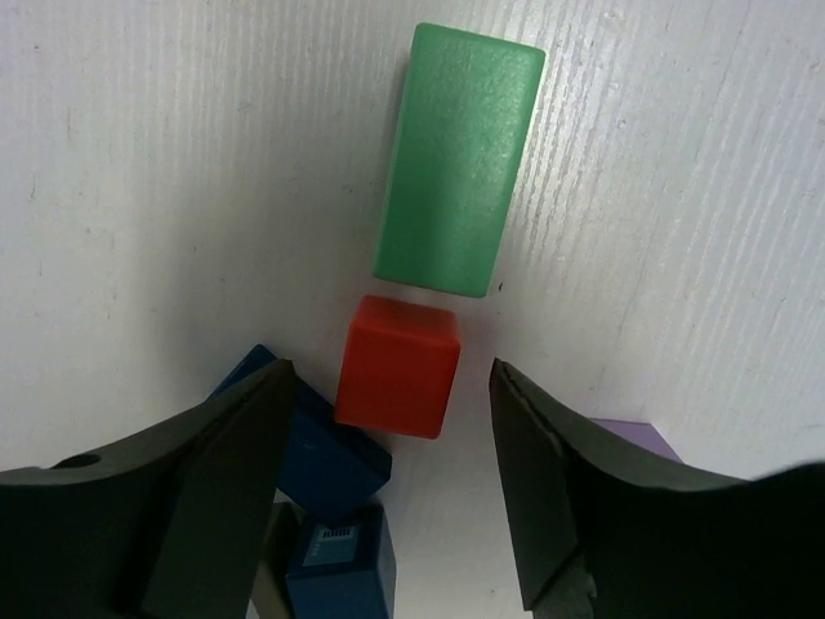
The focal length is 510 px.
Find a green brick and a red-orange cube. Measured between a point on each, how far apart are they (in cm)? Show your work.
Green brick: at (471, 87), depth ≈ 11.2 cm
Red-orange cube: at (402, 353), depth ≈ 13.2 cm
Difference across the image ≈ 6.3 cm
Depth difference = 13.2 - 11.2 = 2.0 cm
Straight-line distance = sqrt(difference across the image^2 + depth difference^2) = sqrt(6.3^2 + 2.0^2) = 6.6 cm
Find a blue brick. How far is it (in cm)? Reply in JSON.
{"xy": [333, 467], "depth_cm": 16.0}
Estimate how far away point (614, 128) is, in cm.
14.2
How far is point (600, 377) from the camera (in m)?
0.164
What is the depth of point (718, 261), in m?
0.151
